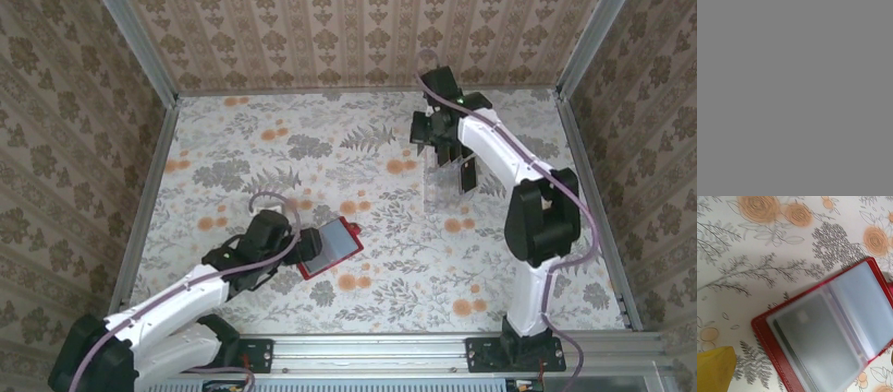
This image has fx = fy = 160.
How far apart sideways are the gripper tips and the wallet at pixel (x=773, y=347), and in what direction?
3.5 cm left
How far are the tips of the gripper jaws from the dark card at pixel (x=813, y=339)?
About 5.5 cm
Distance from the jaw tips to the wallet at pixel (x=773, y=347) along the approach axis?
About 3.4 cm
